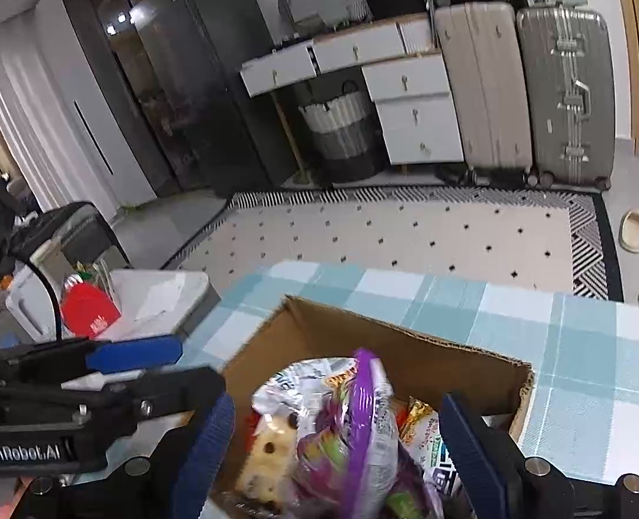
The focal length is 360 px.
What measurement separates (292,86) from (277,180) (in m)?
0.57

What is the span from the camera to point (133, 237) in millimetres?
2605

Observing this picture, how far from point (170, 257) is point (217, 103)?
0.93 metres

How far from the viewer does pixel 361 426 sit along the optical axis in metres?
0.14

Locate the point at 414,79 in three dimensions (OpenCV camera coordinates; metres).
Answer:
(0.382, -0.763, 1.338)

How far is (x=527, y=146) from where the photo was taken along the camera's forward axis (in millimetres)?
1261

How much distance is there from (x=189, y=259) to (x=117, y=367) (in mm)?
1748

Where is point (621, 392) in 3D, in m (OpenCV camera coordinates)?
(0.251, 0.102, 0.205)

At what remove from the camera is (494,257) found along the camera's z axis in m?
1.06

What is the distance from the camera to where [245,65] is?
162.3cm

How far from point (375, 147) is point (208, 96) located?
3.284 feet

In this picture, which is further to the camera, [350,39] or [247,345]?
[350,39]

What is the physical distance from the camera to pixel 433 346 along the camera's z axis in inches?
8.21

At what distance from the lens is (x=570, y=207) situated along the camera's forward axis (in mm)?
1126

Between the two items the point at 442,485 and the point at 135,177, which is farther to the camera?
the point at 135,177

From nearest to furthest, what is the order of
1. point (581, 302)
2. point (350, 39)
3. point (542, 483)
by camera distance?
1. point (542, 483)
2. point (581, 302)
3. point (350, 39)

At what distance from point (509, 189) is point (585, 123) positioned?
0.45 metres

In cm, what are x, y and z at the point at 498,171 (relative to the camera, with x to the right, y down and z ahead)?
(77.1, -40.6, 140.7)

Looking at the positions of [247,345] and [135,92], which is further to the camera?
[135,92]

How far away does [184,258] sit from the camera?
6.102ft

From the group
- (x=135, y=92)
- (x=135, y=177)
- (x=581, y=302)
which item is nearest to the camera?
(x=581, y=302)

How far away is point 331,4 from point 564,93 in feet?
4.30

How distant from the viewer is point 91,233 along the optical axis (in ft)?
5.18
